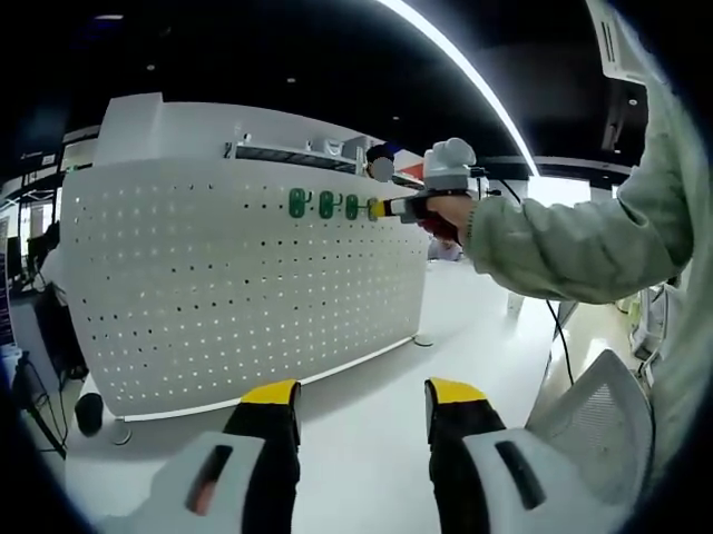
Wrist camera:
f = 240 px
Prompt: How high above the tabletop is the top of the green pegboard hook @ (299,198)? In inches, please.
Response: Its top is 12.9 inches up.

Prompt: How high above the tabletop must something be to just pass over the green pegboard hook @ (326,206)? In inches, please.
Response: Its top is 12.9 inches up.

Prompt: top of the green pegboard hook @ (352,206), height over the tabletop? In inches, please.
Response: It reaches 12.9 inches.

